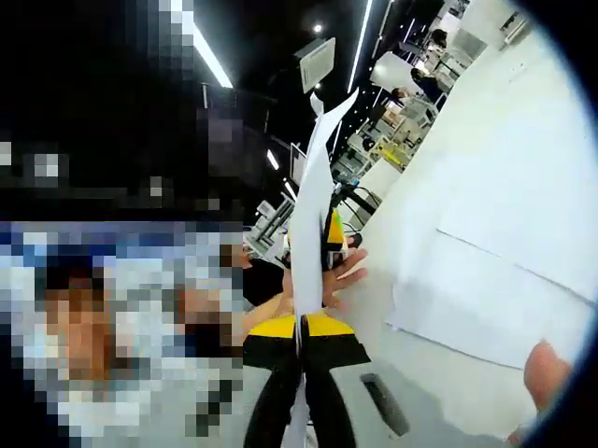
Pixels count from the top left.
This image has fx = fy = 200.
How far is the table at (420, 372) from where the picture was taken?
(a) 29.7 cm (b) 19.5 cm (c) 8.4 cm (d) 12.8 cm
c
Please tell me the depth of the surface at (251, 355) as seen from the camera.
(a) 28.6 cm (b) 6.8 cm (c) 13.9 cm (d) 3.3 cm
b
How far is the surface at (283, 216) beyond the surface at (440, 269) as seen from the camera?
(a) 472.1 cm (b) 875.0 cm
a
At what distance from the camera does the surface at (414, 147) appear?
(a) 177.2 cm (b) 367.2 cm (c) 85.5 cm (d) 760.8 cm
b
